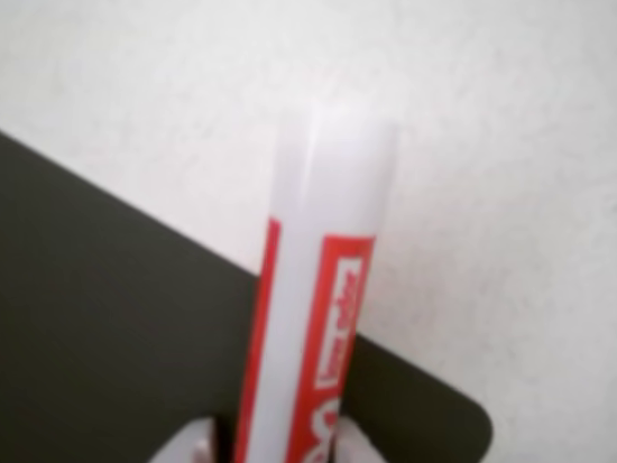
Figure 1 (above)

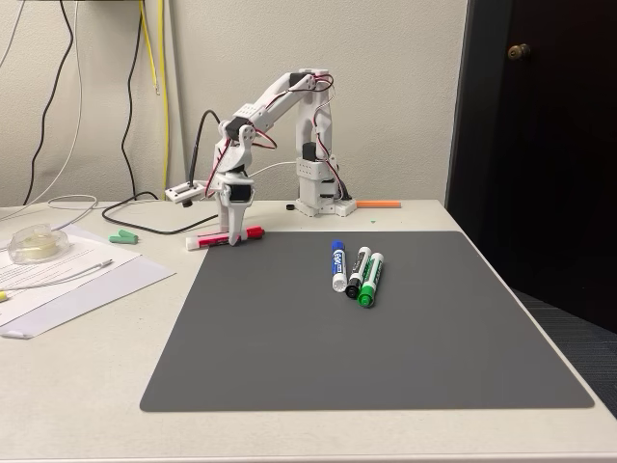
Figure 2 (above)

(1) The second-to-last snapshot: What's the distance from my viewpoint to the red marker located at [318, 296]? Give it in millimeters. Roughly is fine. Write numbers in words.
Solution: Forty-eight millimetres
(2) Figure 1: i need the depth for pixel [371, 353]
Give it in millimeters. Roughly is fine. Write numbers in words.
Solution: Seventy-three millimetres
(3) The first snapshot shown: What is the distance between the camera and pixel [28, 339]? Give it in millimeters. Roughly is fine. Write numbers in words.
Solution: Seventy-two millimetres
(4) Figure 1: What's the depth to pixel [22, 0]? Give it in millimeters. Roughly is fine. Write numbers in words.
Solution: Sixty-one millimetres
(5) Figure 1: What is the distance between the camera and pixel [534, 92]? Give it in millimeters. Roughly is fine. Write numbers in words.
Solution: Sixty-four millimetres
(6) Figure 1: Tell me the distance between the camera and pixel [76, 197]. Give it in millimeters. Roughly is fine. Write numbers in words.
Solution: Sixty-six millimetres
